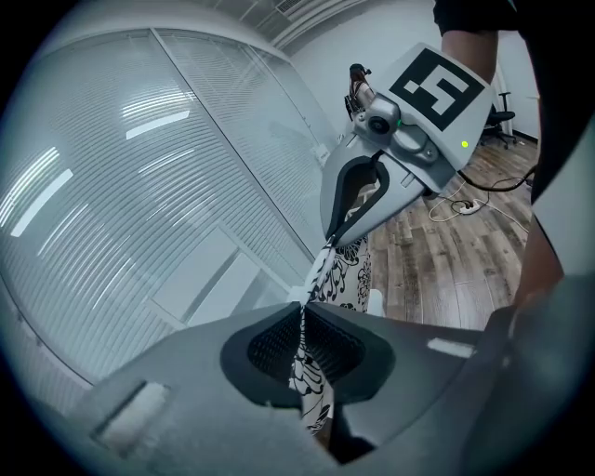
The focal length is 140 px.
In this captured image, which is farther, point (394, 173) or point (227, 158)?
point (227, 158)

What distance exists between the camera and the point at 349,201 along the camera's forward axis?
15.7cm

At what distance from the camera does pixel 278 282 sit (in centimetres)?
62.9

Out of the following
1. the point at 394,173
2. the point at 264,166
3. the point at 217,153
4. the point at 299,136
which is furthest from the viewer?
the point at 299,136

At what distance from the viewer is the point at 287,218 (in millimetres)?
843

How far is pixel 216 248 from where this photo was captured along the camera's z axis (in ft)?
1.490

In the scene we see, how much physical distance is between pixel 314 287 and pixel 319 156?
4.761 feet

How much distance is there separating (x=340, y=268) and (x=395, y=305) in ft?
2.726

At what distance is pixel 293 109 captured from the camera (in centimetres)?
113.4

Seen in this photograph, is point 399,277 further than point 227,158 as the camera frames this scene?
Yes

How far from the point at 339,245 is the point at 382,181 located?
0.078 meters

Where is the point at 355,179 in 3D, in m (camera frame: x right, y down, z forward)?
(0.065, -0.062, 0.148)

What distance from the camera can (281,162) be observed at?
874 mm

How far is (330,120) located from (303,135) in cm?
136.7

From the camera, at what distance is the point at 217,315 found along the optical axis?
38.5cm

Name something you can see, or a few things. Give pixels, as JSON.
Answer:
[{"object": "blind-covered glass wall", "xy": [139, 186]}]

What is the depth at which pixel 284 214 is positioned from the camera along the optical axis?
2.705 feet

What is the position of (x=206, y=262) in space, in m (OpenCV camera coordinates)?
(-0.309, 0.096, 0.416)
